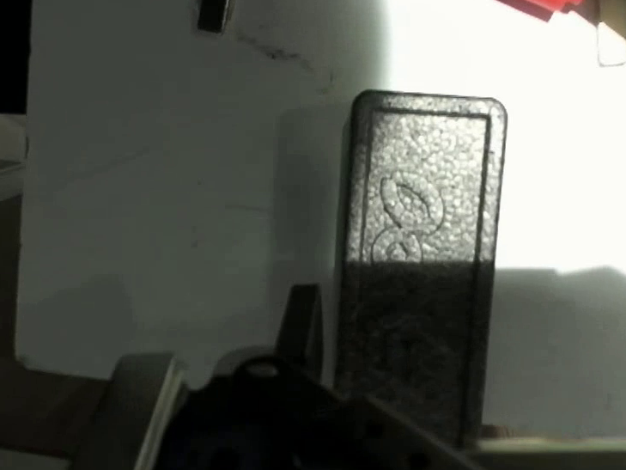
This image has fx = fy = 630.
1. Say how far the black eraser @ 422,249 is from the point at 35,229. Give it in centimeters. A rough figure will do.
15 cm.
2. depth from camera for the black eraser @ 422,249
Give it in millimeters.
224 mm.
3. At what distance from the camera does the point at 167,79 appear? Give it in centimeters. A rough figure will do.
23 cm.
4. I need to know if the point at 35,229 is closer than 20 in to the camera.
Yep.
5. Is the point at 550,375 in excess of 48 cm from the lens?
Nope.
